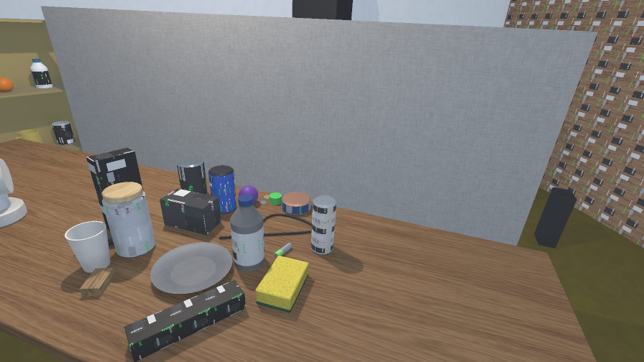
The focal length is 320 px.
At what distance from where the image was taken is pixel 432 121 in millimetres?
1008

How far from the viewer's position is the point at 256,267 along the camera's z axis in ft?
2.296

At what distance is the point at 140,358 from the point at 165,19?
113.4 centimetres

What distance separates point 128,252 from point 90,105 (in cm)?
112.1

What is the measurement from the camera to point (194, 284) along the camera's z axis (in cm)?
65.1

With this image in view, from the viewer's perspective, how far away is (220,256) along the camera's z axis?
2.358ft

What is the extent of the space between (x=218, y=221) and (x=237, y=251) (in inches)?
7.80

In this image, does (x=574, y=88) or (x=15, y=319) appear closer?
(x=15, y=319)

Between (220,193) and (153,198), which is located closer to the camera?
(220,193)

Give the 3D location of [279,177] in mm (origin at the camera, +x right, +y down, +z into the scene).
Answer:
(-171, -13, 1289)

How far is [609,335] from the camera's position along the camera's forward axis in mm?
1469

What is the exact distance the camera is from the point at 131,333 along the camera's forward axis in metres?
0.504

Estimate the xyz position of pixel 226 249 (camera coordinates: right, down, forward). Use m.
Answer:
(-0.216, 0.155, 0.732)

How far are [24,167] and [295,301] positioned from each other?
1.114 metres

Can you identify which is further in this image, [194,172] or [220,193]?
[194,172]

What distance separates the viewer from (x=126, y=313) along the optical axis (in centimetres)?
58.3

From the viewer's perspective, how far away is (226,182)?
0.859m
